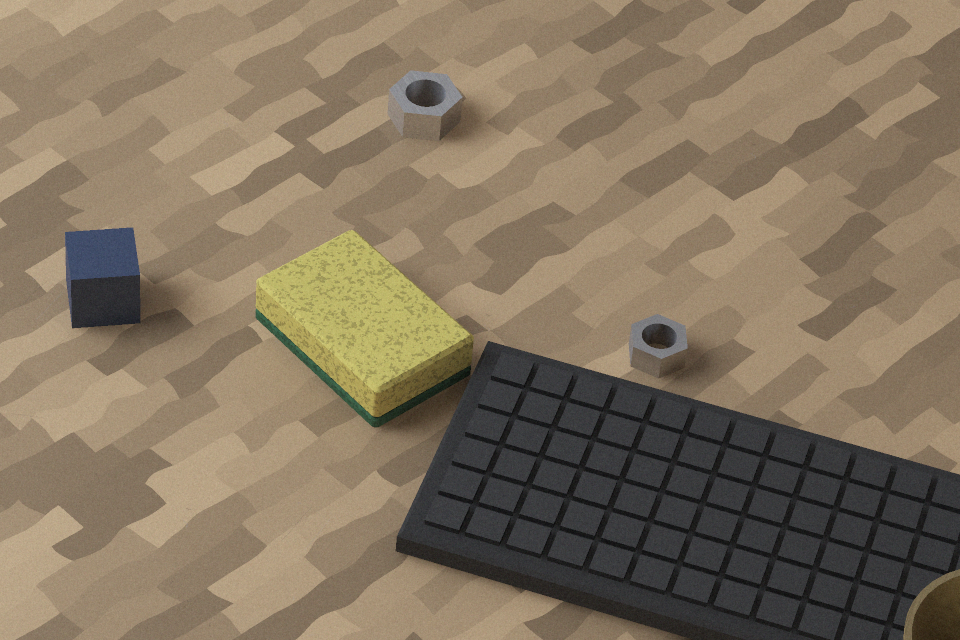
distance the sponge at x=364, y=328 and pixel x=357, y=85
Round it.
0.2 m
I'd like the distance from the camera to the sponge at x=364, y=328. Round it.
1.6 m
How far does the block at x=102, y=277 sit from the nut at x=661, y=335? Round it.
0.3 m
